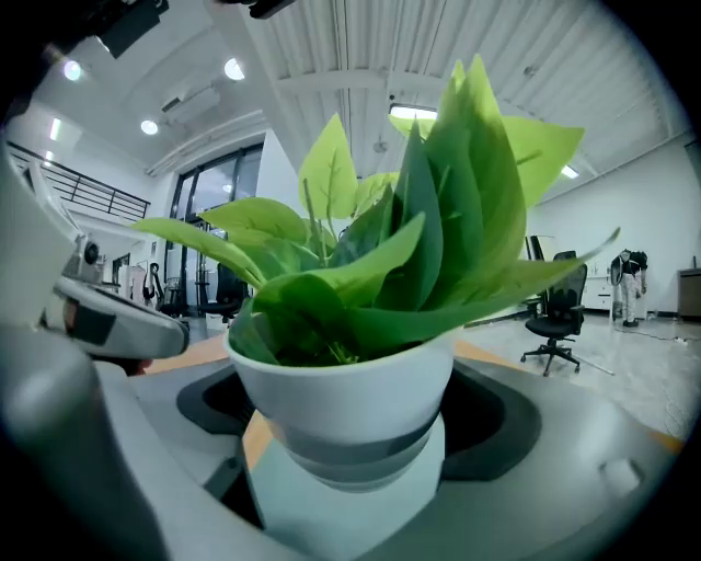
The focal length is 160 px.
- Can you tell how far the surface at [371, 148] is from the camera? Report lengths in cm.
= 207.2
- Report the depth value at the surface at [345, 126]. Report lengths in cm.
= 165.7
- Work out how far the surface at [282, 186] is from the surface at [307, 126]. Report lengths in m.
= 1.563
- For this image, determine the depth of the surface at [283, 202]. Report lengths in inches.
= 115.7
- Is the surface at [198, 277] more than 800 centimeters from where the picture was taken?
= no
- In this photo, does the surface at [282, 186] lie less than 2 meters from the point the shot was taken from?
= no
